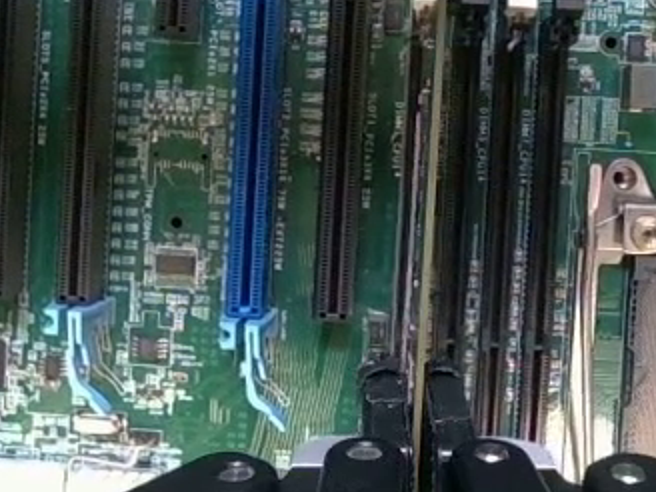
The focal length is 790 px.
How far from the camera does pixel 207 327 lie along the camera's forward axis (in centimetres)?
19.6

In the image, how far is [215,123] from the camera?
7.52 inches

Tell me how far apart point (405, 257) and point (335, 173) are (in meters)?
0.026

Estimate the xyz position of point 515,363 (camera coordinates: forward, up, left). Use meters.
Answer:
(0.189, -0.027, -0.044)

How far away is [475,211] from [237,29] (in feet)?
0.237

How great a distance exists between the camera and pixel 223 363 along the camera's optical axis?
19.7 cm

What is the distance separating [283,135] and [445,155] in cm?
3.9

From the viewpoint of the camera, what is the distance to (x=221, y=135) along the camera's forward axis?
0.627ft

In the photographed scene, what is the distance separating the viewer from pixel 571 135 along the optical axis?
0.185 m

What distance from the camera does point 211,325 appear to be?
0.196 meters

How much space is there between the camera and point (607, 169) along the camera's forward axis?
18.5 centimetres

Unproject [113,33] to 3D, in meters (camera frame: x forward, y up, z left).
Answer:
(0.188, 0.052, 0.052)

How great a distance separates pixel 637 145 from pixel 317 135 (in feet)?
0.251

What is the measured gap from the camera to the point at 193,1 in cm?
18.3

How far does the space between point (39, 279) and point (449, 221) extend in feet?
0.333

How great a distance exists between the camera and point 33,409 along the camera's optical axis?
0.201 m

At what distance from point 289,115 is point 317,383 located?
6.5 cm

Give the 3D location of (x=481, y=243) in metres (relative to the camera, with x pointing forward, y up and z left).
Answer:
(0.187, 0.001, -0.036)
